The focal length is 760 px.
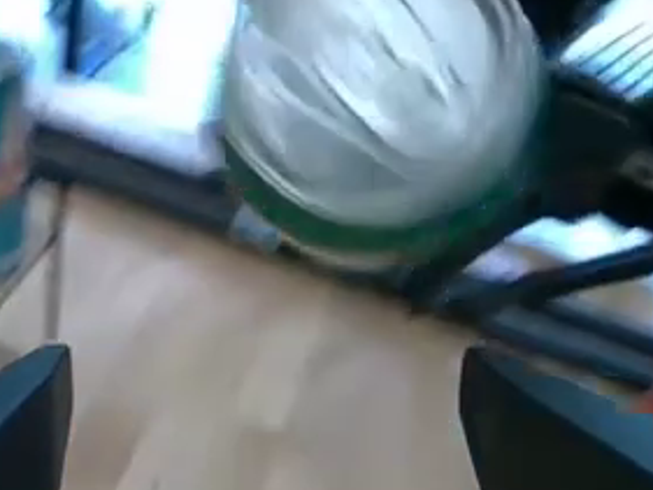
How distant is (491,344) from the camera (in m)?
0.712

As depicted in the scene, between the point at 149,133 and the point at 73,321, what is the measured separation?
280 mm

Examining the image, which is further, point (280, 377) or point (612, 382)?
point (612, 382)

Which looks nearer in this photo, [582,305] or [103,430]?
[103,430]

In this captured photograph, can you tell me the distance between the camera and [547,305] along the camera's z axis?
0.743 meters

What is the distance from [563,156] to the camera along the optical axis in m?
0.268

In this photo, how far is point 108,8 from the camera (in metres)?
2.787

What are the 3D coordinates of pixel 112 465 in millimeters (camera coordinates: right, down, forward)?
(-148, 153, 502)

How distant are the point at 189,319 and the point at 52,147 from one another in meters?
0.255

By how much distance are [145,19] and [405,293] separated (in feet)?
8.145

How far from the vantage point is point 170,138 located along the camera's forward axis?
0.800 metres

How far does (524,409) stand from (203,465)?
1.531 feet

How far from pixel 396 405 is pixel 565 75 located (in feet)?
1.334

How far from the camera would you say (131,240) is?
679 mm

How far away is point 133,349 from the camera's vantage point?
58.4cm

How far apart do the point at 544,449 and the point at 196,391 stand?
1.660 feet

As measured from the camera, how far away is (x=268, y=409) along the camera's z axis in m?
0.579

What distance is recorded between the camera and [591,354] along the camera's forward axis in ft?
2.349

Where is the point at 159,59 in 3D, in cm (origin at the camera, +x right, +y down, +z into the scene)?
(-61.9, -68.6, 271.0)

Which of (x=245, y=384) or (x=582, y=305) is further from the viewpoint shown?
(x=582, y=305)

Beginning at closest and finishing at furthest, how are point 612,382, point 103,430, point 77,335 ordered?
point 103,430 → point 77,335 → point 612,382

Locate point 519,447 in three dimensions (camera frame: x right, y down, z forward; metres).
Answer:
(0.022, 0.024, 0.095)

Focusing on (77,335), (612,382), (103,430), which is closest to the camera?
(103,430)
